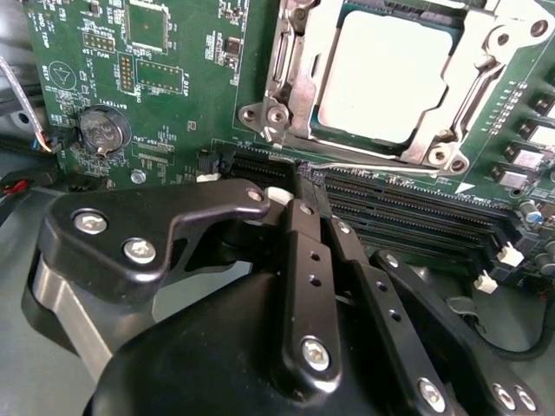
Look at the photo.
If I'm looking through this camera, how far away is the thin metal locking lever @ (374,166)?
a: 15.4 centimetres
b: 23.9 centimetres
a: 15.4 centimetres
If I'm looking through this camera, how far away is the coin battery @ (102,131)?
a: 9.4 centimetres
b: 15.7 centimetres
b: 15.7 centimetres
If I'm looking through this camera, how far away is the spot at pixel (88,302)?
a: 4.1 centimetres
b: 6.8 centimetres
b: 6.8 centimetres
